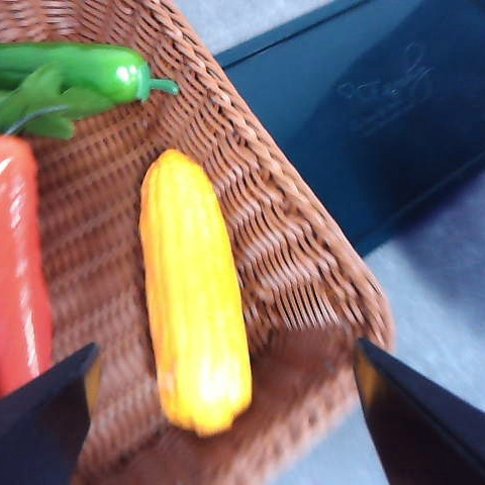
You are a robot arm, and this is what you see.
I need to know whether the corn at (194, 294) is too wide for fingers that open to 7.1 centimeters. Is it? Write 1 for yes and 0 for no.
0
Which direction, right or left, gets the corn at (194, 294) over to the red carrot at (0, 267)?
Left.
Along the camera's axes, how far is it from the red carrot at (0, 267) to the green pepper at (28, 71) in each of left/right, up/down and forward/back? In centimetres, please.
Right: 0.2 centimeters, up: 9.9 centimeters, forward: 2.4 centimeters.
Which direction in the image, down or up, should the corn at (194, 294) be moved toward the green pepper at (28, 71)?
Up.
